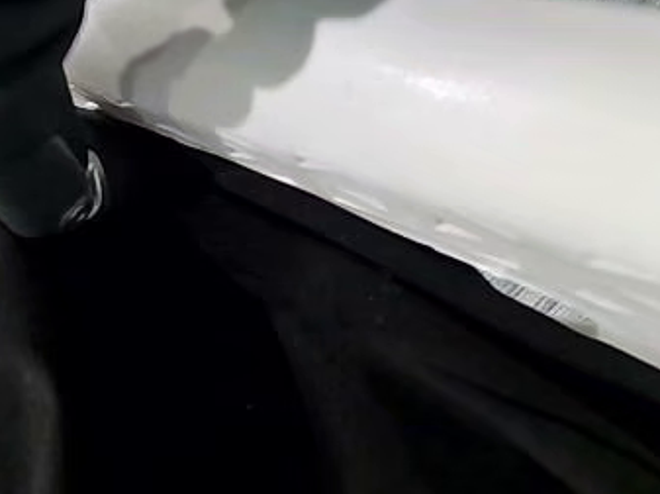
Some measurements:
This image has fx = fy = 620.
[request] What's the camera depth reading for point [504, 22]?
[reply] Estimated at 95mm.
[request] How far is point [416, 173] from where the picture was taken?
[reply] That's 101mm.
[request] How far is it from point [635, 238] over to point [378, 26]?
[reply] I get 48mm.
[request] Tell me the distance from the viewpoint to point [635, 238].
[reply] Depth: 89mm.
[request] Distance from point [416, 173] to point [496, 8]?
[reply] I get 27mm.
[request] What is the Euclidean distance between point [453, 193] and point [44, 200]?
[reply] approx 70mm
